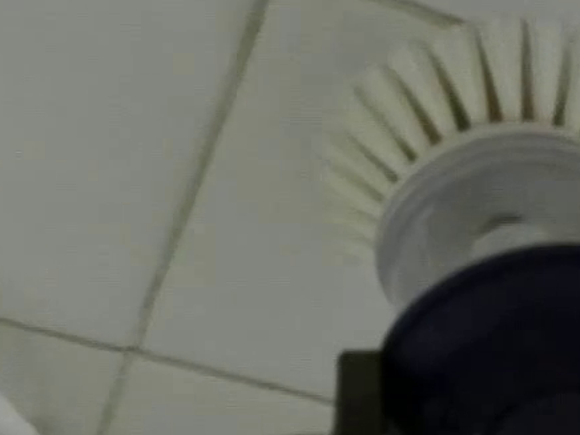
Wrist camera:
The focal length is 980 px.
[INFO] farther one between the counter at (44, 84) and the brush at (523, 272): The counter
